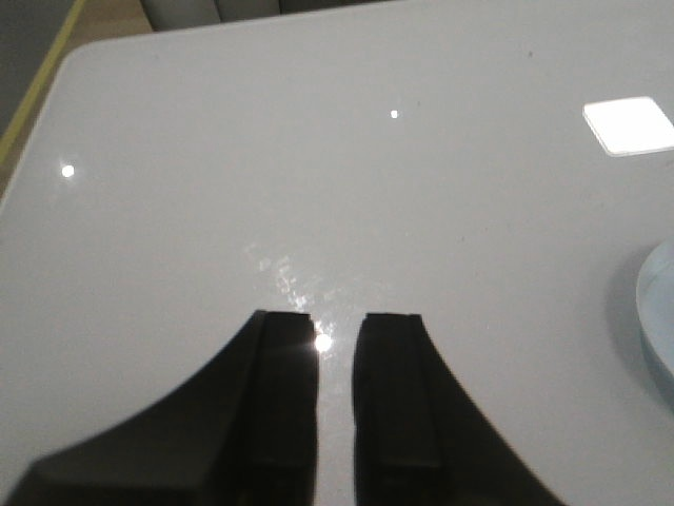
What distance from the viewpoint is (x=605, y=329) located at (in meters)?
0.398

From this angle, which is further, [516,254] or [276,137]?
[276,137]

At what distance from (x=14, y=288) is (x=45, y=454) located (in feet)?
0.580

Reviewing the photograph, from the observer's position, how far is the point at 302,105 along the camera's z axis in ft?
2.067

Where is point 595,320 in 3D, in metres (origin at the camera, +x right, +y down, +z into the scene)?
(0.199, 0.071, 0.403)

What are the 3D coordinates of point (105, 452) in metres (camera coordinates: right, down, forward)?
(-0.029, 0.028, 0.065)

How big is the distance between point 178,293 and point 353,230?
6.62 inches

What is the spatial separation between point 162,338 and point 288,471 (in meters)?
0.386

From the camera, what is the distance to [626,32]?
66.5cm

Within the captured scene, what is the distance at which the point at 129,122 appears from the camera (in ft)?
2.101

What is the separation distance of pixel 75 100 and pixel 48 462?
28.45 inches

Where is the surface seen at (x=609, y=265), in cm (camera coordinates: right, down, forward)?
(22.7, 3.0, 43.6)

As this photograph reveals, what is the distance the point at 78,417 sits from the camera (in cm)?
39.0

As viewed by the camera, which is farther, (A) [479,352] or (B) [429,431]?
(A) [479,352]

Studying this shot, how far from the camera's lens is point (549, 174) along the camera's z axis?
0.512 metres

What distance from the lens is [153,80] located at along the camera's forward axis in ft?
2.290

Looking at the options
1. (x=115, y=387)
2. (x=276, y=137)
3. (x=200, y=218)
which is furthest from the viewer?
(x=276, y=137)

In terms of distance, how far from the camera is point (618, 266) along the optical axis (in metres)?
0.434

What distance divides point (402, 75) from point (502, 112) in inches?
5.44

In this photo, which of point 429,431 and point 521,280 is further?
point 521,280

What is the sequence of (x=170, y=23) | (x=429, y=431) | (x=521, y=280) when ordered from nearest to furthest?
(x=429, y=431), (x=521, y=280), (x=170, y=23)

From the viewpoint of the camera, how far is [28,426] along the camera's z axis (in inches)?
15.35

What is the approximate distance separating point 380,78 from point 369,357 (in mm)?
597
